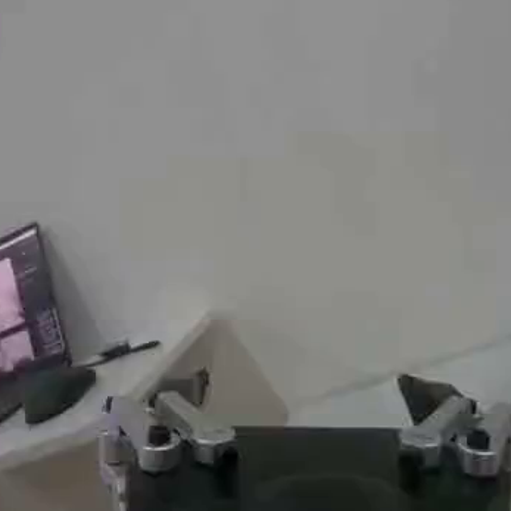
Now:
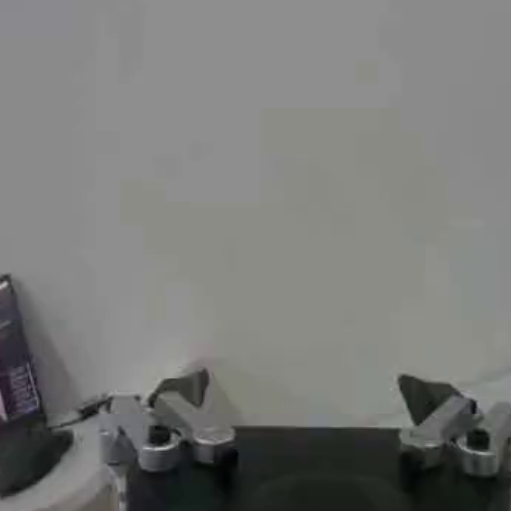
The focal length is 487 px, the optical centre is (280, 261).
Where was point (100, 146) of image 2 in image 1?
[125, 97]
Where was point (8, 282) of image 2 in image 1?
[36, 229]
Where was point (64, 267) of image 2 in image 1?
[88, 216]
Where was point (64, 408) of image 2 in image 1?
[87, 351]
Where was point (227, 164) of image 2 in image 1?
[249, 117]
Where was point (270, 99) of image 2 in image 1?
[294, 50]
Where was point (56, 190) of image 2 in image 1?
[82, 140]
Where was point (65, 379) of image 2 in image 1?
[89, 325]
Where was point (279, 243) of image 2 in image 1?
[298, 198]
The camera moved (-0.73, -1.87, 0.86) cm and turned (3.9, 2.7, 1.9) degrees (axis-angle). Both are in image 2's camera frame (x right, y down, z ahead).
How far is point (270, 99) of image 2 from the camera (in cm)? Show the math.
In image 1: (294, 50)
Lens distortion: small
Without the rotation = (294, 50) rotated by (-3.9, -2.7, -1.9) degrees = (265, 88)
Shift in y = 88 - 99 = -11 px
Pixels from centre = 88 - 261 = -173 px
Depth = (focal length * move down - pixels from centre * move ahead) / shift = (487 * (-1.87) - (-173) * 0.86) / (-11) = (-910.69 - (-148.78)) / (-11) = -761.91 / (-11) = 69.3 cm
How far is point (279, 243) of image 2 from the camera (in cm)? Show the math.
In image 1: (298, 198)
Lens distortion: small
Without the rotation = (298, 198) rotated by (-3.9, -2.7, -1.9) degrees = (273, 231)
Shift in y = 231 - 243 = -12 px
Pixels from centre = 231 - 261 = -30 px
Depth = (focal length * move down - pixels from centre * move ahead) / shift = (487 * (-1.87) - (-30) * 0.86) / (-12) = (-910.69 - (-25.8)) / (-12) = -884.89 / (-12) = 73.7 cm
